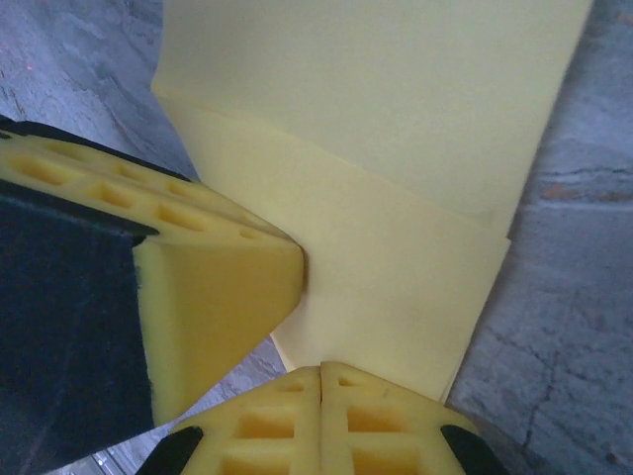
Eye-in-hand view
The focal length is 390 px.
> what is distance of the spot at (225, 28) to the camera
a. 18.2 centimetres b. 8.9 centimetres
b.
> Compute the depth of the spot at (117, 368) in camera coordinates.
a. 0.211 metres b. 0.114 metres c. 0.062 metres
c.
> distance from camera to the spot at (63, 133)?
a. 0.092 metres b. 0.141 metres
a.
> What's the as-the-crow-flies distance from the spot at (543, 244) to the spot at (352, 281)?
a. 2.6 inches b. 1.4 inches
b.
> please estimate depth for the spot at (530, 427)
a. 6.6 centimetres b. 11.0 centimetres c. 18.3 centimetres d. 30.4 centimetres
a.
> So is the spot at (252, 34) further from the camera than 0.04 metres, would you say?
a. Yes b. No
a.
